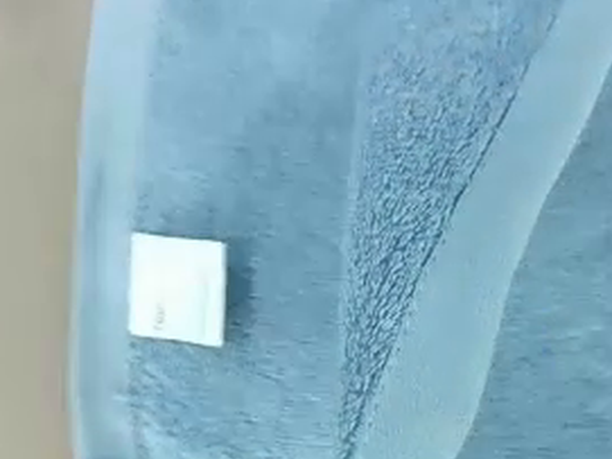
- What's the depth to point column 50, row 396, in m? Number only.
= 0.256
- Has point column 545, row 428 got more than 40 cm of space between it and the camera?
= no
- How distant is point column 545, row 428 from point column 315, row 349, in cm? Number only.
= 7.9
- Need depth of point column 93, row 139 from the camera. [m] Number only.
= 0.247
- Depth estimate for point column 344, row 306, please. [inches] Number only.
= 9.8
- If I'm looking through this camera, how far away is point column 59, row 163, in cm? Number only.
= 24.8
